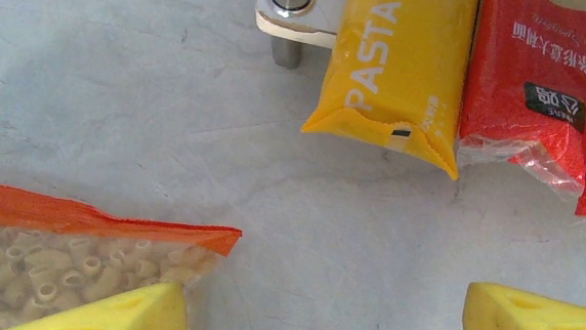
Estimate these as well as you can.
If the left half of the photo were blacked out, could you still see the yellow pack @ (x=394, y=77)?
yes

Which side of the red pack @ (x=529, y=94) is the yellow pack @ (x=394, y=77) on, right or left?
left

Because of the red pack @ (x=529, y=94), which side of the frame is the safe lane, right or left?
left

